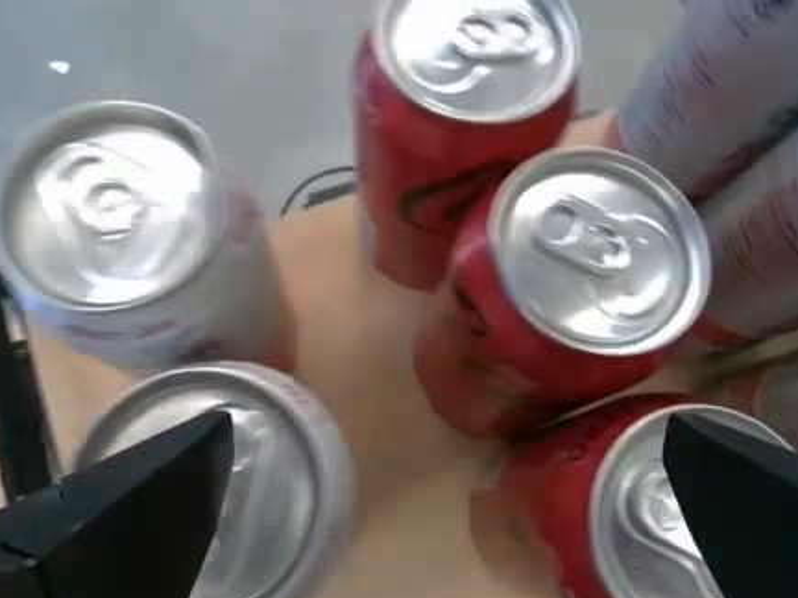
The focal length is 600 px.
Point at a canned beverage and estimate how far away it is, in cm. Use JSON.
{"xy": [124, 227], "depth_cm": 13.8}
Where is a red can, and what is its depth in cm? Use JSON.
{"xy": [579, 532], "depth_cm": 13.0}
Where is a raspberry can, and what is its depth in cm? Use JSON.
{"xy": [756, 56], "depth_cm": 16.8}
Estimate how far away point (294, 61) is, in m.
1.478
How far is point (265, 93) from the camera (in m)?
1.447
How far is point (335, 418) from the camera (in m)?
0.250
